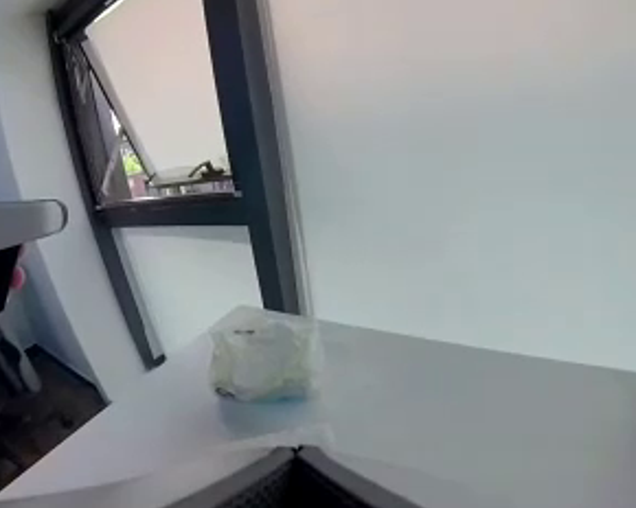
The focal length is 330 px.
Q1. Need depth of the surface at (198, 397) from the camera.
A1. 391 millimeters

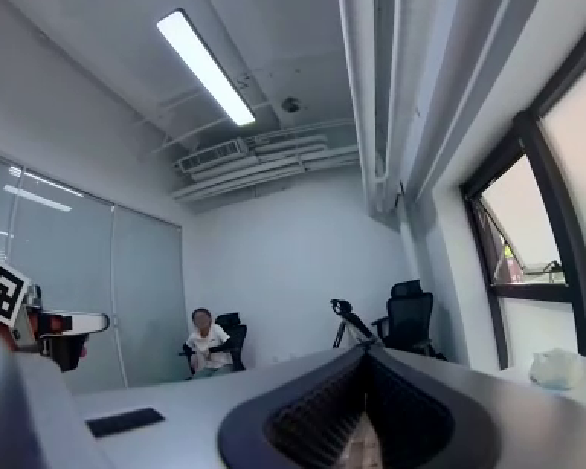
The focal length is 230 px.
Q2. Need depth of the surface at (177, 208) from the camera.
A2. 3505 millimeters

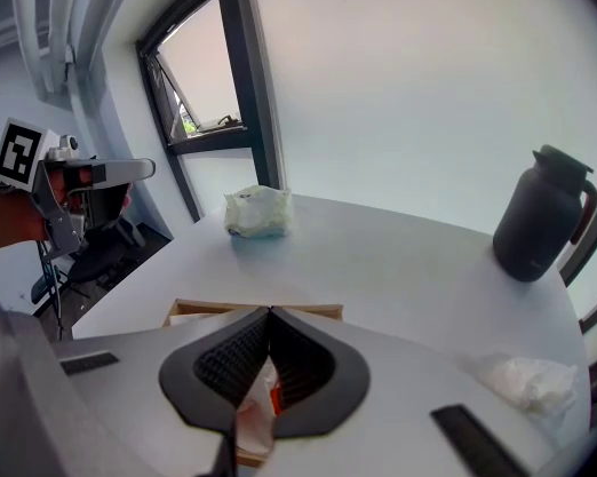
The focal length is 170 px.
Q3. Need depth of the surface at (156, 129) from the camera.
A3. 874 millimeters

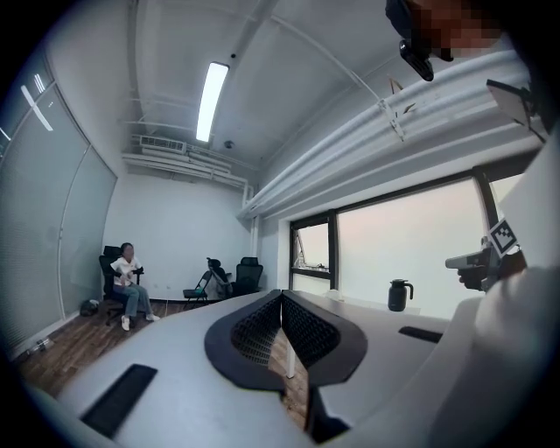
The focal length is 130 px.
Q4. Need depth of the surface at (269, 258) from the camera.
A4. 2498 millimeters

